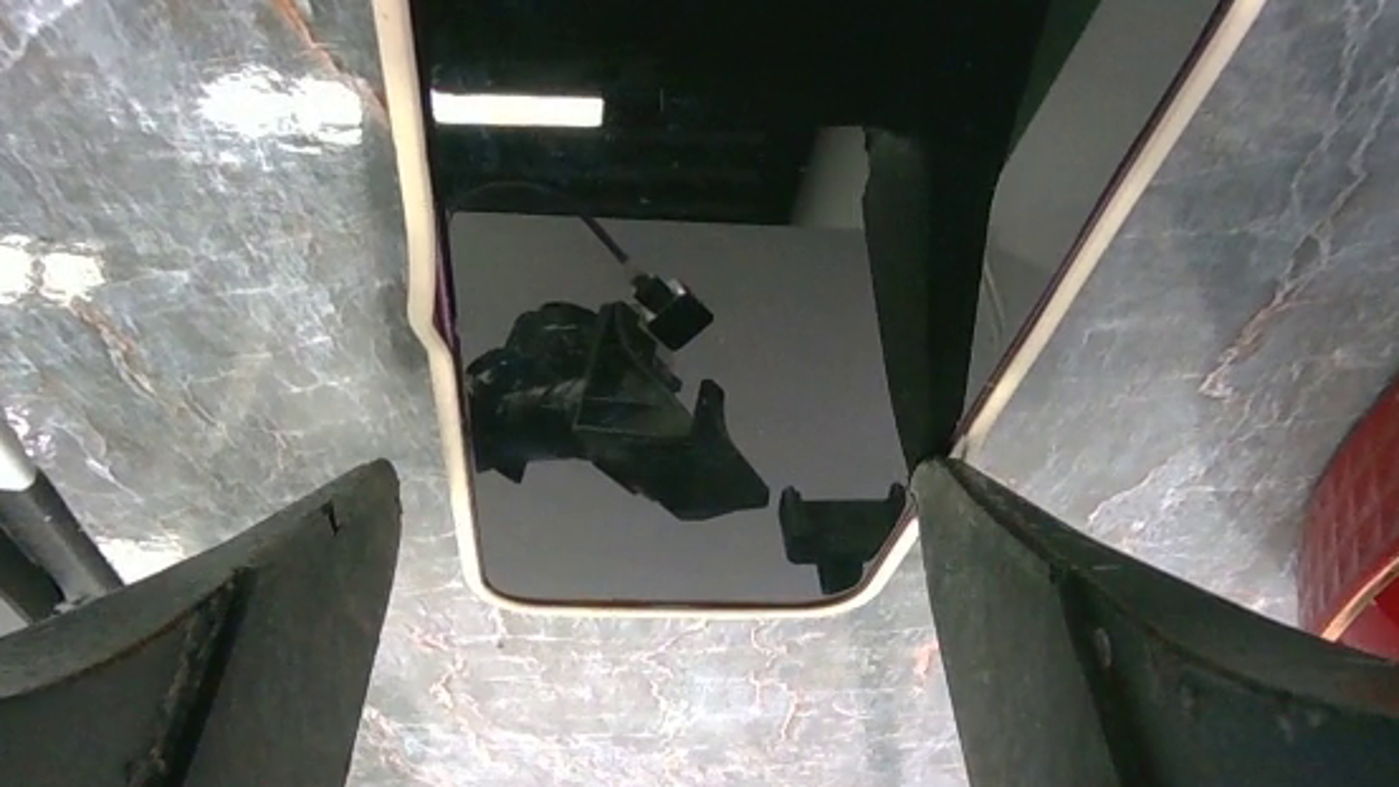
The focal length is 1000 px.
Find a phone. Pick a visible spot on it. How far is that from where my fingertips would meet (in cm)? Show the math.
Where the fingertips would meet: pixel (656, 482), depth ≈ 14.9 cm
Phone: pixel (795, 61), depth ≈ 9.2 cm
Ahead = object depth − fingertip depth = 9.2 − 14.9 = -5.7 cm
Right of the fingertips ≈ 1.4 cm
Down from the fingertips ≈ -4.6 cm
Total distance = √(ahead² + right² + down²) = √((-5.7)² + 1.4² + (-4.6)²) = 7.5 cm
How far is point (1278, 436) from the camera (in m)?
0.160
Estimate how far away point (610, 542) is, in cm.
16.7
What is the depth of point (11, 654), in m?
0.080
